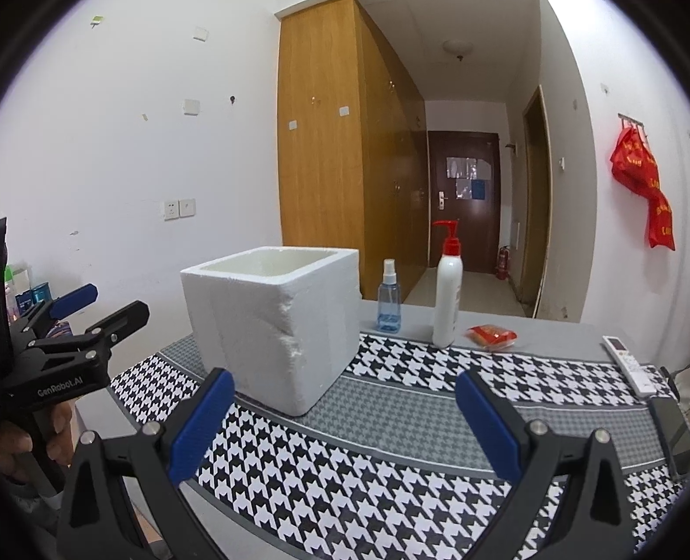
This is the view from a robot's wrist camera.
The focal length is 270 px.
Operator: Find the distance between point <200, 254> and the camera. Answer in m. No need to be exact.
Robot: 1.19 m
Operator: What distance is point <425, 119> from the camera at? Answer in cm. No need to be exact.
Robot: 327 cm
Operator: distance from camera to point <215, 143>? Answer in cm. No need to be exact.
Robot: 115 cm
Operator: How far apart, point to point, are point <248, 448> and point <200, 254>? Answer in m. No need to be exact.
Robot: 1.19 m
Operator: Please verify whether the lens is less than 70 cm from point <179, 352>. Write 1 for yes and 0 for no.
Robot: 1
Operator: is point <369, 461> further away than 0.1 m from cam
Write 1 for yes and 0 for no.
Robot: 1
